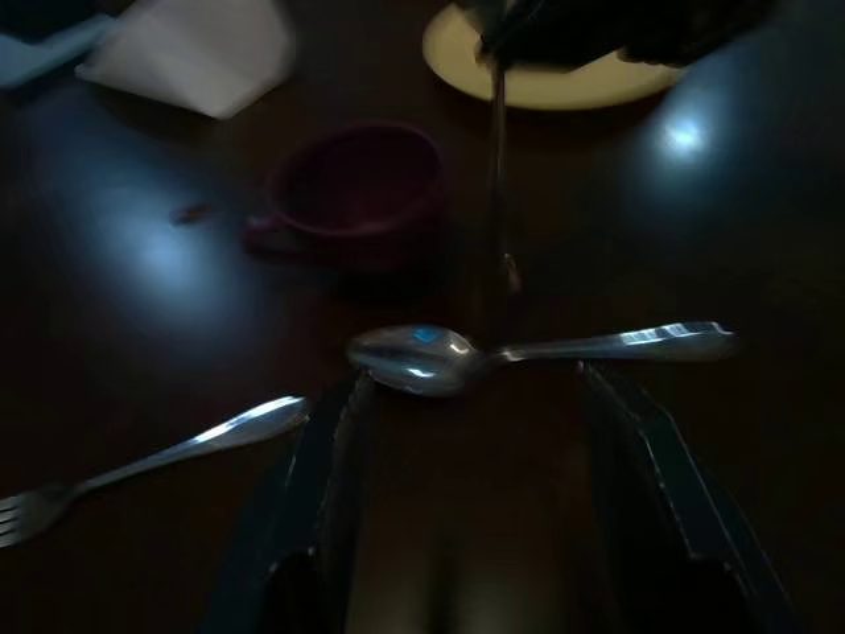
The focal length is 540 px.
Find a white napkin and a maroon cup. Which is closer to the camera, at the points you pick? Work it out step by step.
White napkin: at (198, 46), depth ≈ 43.5 cm
Maroon cup: at (357, 184), depth ≈ 31.2 cm
Comparison: 31.2 < 43.5
Closer to the camera: maroon cup
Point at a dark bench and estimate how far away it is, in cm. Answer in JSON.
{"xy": [119, 266], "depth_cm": 34.3}
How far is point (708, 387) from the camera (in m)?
0.239
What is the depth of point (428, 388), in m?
0.246
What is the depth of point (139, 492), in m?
0.239
